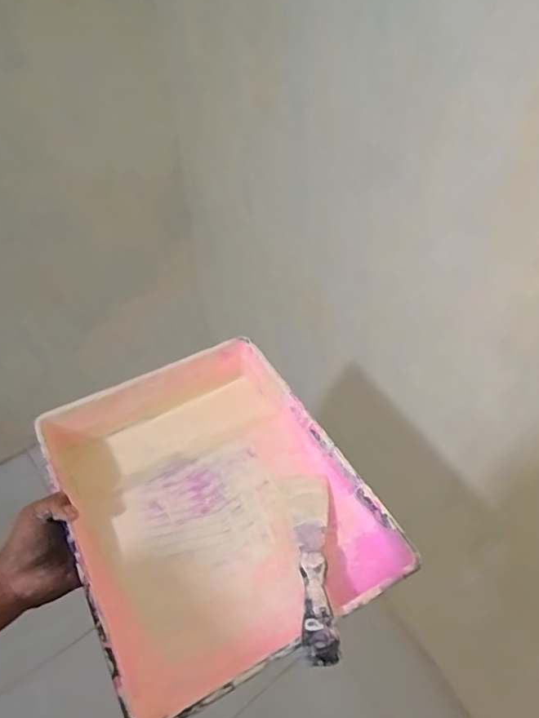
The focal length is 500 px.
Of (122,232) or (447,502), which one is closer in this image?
(447,502)

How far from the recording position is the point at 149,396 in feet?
2.11

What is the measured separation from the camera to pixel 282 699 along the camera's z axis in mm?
1254

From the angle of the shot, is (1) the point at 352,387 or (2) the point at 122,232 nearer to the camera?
(1) the point at 352,387

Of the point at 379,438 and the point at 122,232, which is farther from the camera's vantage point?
the point at 122,232

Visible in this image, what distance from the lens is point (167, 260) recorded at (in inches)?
56.47

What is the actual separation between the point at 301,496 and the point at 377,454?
0.51 metres

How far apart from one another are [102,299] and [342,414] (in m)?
0.72

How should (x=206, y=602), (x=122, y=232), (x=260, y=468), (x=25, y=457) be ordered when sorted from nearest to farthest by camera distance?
(x=206, y=602) < (x=260, y=468) < (x=122, y=232) < (x=25, y=457)

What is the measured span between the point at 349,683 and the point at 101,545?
3.431ft

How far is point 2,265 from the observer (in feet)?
3.61

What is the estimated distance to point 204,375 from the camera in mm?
670

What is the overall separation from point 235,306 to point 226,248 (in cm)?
23.2

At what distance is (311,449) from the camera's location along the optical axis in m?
0.59

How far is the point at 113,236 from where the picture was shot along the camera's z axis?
1.17 meters

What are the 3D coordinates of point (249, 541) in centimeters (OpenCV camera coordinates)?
(-2.0, 18.6, 51.1)

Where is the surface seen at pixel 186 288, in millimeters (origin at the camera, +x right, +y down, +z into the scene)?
(-254, -217, 1525)

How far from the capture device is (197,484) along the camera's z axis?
562 mm

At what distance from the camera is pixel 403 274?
2.800ft

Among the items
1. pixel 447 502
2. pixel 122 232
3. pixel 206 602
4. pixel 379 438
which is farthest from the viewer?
pixel 122 232

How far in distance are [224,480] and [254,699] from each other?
989 mm

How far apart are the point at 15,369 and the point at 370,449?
39.93 inches

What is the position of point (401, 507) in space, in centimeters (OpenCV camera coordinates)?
(26.0, 29.4, 98.4)
